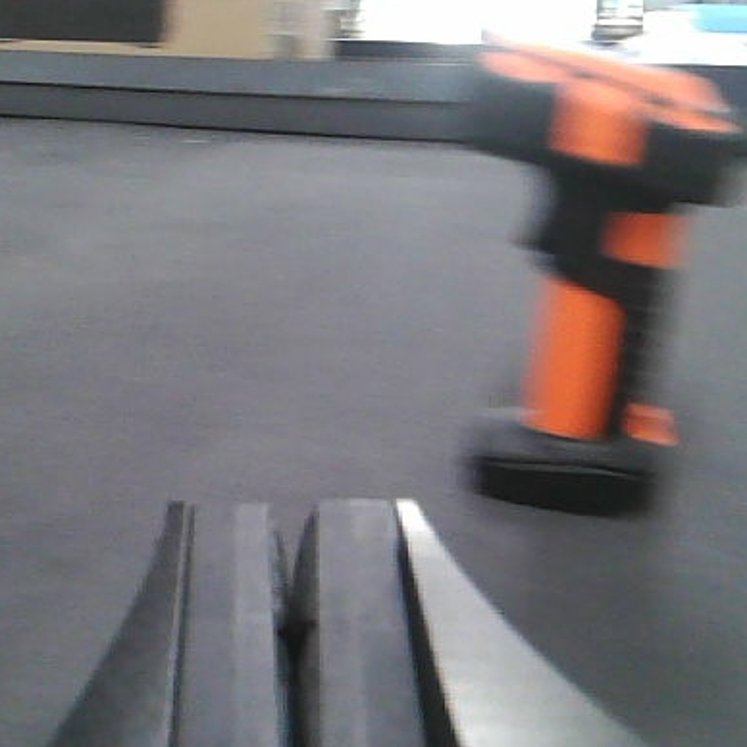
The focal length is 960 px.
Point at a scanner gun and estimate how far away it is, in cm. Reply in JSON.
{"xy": [603, 280], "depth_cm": 33.9}
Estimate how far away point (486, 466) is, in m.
0.377
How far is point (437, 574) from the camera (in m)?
0.097
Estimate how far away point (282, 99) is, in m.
0.958
